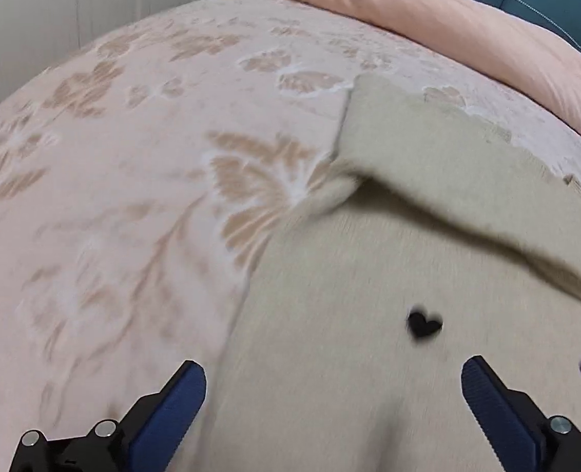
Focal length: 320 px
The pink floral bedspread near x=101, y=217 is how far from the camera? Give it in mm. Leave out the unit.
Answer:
164
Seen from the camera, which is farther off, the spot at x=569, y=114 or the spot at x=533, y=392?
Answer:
spot at x=569, y=114
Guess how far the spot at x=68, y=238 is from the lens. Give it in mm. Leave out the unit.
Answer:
152
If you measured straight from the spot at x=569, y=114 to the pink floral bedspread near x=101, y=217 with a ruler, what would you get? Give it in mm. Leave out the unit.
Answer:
1084
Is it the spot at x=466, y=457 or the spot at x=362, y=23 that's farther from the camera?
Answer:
spot at x=362, y=23
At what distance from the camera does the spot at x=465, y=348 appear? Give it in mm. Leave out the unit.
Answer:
142
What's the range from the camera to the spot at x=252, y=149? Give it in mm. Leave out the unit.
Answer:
224
